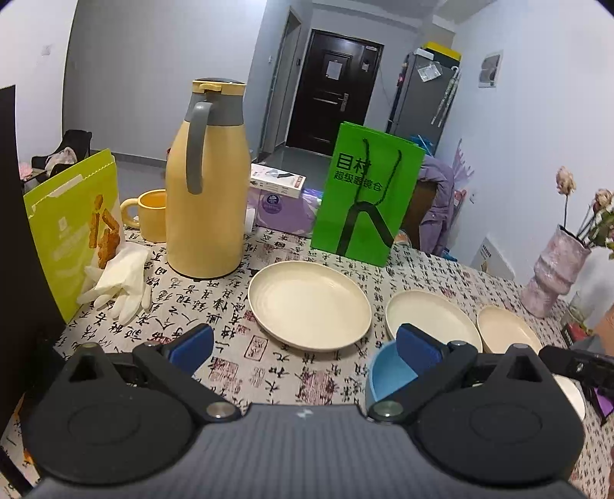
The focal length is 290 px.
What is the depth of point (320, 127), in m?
4.618
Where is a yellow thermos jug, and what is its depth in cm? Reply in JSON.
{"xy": [207, 165], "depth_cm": 37.2}
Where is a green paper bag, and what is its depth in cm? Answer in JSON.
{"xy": [374, 169], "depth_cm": 53.4}
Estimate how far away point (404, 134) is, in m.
2.808
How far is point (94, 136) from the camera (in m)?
2.718
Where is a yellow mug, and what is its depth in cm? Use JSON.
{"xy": [146, 224], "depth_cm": 50.7}
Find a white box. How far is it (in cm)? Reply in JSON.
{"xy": [276, 180], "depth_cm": 59.5}
